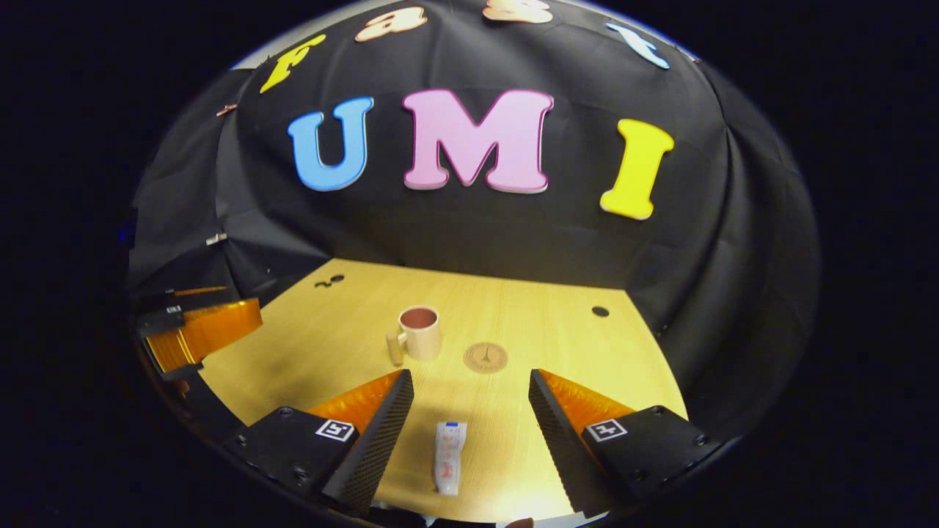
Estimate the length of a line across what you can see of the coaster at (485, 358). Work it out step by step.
True span ≈ 8.7 cm
Edges: (463, 357), (508, 357)
Span in the image = 508 - 463 = 45 px
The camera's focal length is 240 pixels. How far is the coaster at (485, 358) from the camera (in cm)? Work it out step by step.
Depth = focal length × true span / span in the image = 240 × 8.7 / 45 = 46.4 cm
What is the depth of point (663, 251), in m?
0.53
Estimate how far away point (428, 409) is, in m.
0.32
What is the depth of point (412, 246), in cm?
70.5
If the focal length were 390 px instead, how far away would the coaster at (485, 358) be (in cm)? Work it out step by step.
Depth = focal length × true span / span in the image = 390 × 8.7 / 45 = 75.4 cm
